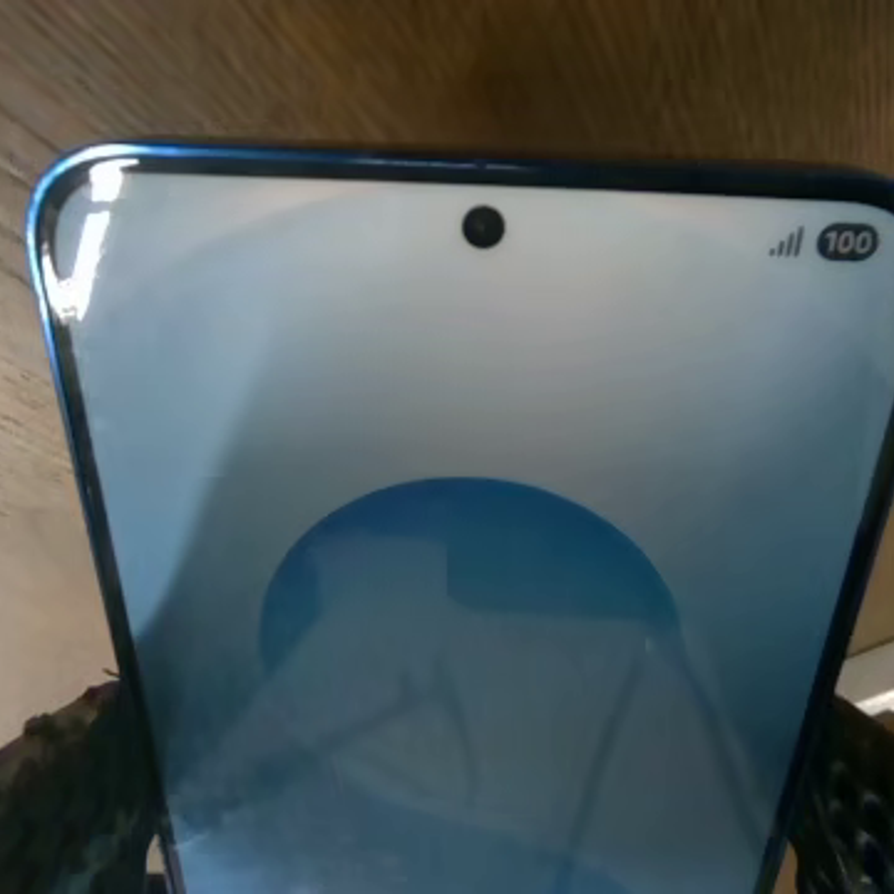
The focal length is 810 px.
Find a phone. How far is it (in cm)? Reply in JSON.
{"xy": [490, 398], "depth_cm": 7.3}
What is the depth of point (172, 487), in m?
0.08
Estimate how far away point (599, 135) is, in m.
0.13
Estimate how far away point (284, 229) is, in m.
0.07
